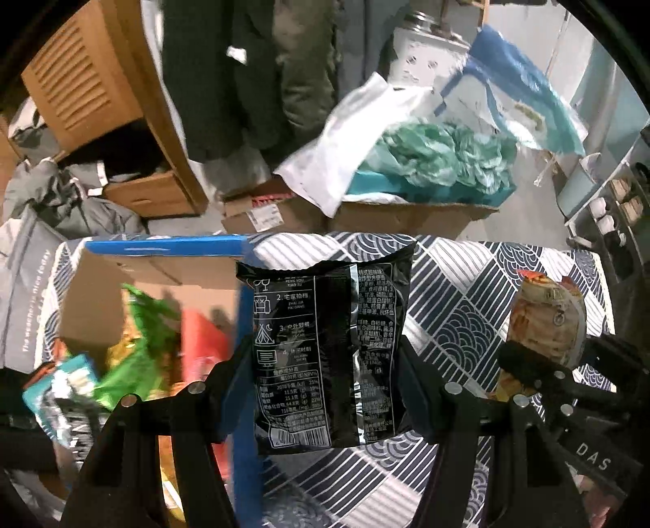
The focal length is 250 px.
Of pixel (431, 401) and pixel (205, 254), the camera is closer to pixel (431, 401).
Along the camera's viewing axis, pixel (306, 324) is 10.8 cm out.
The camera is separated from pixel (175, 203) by 67.7 cm.
